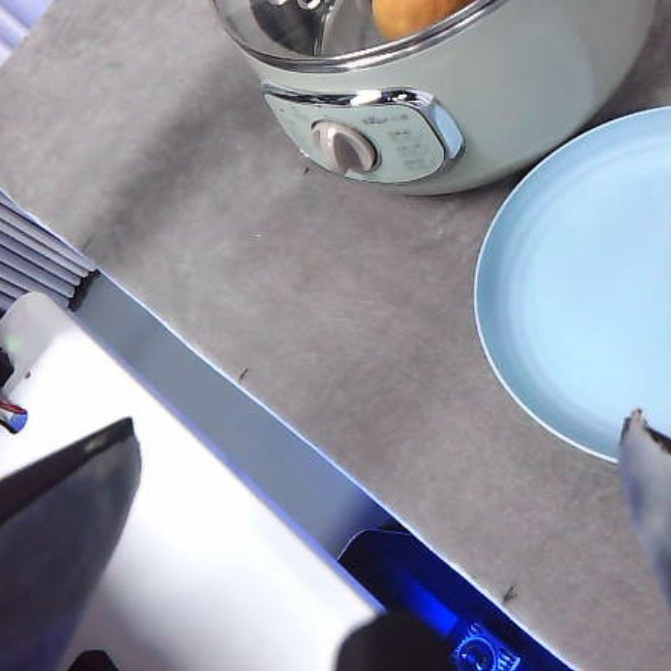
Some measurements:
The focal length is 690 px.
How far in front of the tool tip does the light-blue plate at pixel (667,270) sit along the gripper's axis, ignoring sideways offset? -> 23.0 cm.
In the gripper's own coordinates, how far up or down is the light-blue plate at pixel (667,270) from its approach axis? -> The gripper should go 4.3 cm down.
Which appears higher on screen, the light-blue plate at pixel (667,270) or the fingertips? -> In the photo, the light-blue plate at pixel (667,270) appears higher than the fingertips.
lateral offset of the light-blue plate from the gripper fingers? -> I'd say 15.1 cm to the right.
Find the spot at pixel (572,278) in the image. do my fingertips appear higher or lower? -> In the image, the fingertips appear lower than the spot at pixel (572,278).
